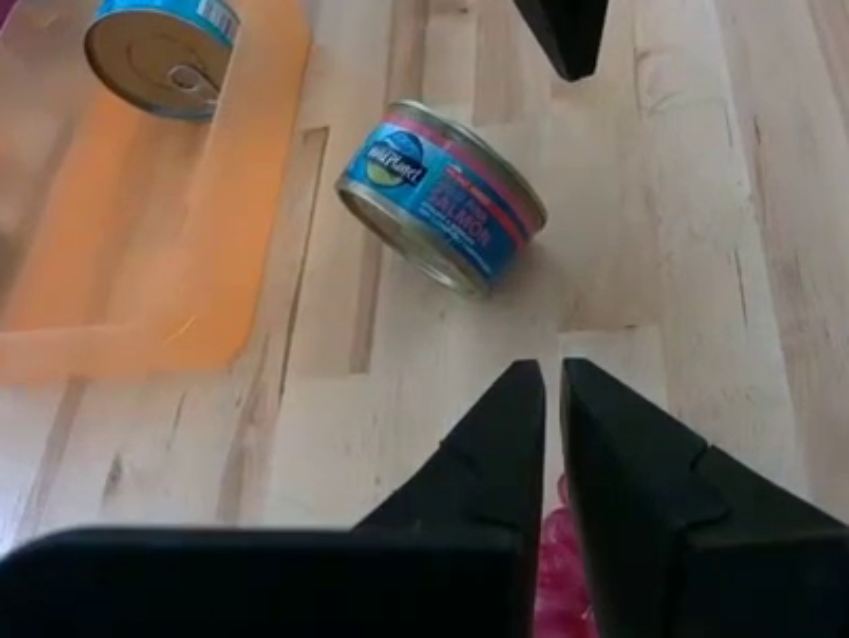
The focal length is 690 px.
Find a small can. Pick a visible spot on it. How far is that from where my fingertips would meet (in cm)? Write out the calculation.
Where the fingertips would meet: pixel (553, 383), depth ≈ 11.0 cm
Small can: pixel (434, 191), depth ≈ 25.7 cm
Forward = object depth - fingertip depth = 25.7 - 11.0 = 14.7 cm
Right of the fingertips ≈ -3.1 cm
Down from the fingertips ≈ -4.6 cm
Distance = √(forward² + right² + down²) = √(14.7² + (-3.1)² + (-4.6)²) = 15.7 cm
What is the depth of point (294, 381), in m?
0.322
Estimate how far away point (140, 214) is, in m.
0.404
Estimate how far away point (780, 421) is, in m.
0.256
